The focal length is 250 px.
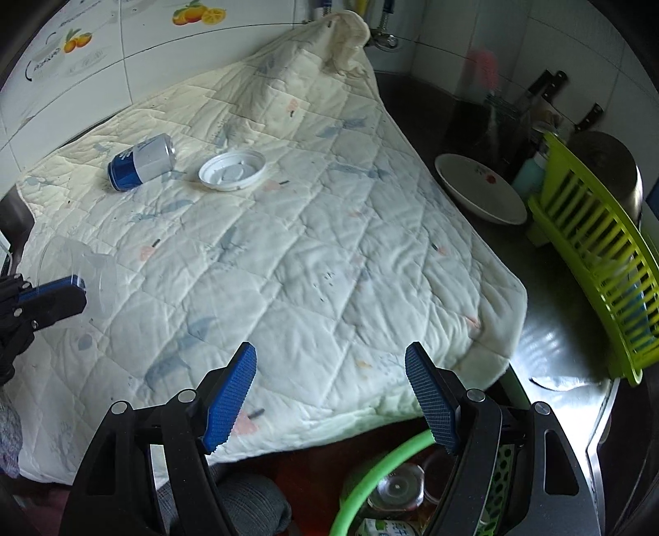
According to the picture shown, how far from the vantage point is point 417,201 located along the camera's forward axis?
31.5 centimetres

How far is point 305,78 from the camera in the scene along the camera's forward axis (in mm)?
309

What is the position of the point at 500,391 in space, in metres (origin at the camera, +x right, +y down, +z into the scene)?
(0.202, 0.131, 0.227)

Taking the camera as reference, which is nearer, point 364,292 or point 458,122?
point 364,292

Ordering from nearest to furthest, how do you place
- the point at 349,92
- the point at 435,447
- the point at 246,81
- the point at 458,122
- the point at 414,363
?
1. the point at 414,363
2. the point at 435,447
3. the point at 246,81
4. the point at 349,92
5. the point at 458,122

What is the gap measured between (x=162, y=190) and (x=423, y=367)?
1.256ft

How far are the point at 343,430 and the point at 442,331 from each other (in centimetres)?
14.1

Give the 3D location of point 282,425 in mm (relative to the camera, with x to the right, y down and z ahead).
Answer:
(-35, 111, 169)

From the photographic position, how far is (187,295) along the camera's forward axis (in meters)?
0.213

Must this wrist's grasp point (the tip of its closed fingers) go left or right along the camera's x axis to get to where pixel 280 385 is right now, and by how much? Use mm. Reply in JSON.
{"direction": "left", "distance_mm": 39}

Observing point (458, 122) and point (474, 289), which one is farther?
point (458, 122)

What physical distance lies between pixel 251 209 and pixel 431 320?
9.02 inches

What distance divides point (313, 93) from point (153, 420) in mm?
464

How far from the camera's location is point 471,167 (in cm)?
39.2

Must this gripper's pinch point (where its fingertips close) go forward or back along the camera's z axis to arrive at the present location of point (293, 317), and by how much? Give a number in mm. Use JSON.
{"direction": "forward", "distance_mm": 84}

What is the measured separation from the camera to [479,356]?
0.730ft

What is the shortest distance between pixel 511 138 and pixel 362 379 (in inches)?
23.50

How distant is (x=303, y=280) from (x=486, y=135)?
54.2 cm

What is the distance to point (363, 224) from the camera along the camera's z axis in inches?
11.07

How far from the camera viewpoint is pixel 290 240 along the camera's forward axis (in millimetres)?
258

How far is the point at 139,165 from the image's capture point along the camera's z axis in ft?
0.878

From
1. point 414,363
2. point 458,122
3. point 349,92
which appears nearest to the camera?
point 414,363

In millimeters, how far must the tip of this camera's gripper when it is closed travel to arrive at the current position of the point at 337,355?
74

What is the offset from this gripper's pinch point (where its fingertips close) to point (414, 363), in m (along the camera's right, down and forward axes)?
(0.035, -0.001, -0.029)

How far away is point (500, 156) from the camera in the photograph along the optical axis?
44.2 cm

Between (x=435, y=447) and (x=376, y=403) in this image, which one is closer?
(x=376, y=403)

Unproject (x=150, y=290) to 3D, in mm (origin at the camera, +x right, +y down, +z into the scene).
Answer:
(-180, 10, 210)
